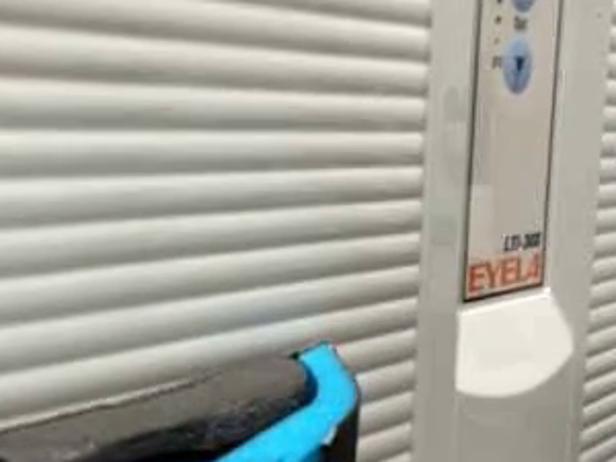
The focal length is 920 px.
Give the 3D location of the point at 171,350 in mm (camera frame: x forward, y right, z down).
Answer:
(158, -24, 21)

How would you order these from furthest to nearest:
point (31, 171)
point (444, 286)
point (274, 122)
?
point (444, 286)
point (274, 122)
point (31, 171)

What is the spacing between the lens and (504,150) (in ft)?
0.766

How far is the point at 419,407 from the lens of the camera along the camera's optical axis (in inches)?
8.40

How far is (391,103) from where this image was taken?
0.197 meters

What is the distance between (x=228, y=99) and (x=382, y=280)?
0.058 meters

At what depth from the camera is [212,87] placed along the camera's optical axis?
160 mm

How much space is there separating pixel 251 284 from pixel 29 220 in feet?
0.159

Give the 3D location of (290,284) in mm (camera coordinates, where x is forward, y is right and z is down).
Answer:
(179, -3, 10)

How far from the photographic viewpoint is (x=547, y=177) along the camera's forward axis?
0.822 feet

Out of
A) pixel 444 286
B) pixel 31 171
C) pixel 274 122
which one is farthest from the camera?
pixel 444 286

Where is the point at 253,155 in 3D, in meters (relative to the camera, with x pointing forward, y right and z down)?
(0.169, -0.010, -0.014)

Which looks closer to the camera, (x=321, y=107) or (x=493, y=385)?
(x=321, y=107)

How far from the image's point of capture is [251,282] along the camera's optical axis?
0.562 ft

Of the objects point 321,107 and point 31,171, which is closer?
point 31,171

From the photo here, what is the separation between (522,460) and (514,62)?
3.97 inches

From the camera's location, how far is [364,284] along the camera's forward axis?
19.6 cm

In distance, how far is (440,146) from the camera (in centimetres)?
21.2

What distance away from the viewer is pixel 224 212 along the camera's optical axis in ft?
0.541

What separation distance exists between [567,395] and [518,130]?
76 millimetres

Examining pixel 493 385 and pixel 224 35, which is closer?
pixel 224 35

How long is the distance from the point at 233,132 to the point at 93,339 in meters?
0.045

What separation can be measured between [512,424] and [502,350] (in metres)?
0.020
